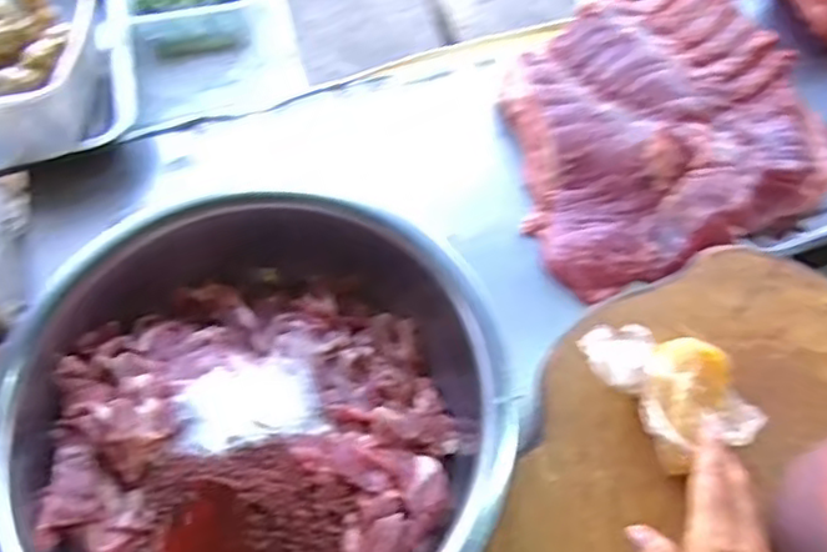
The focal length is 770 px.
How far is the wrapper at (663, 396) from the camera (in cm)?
56.3
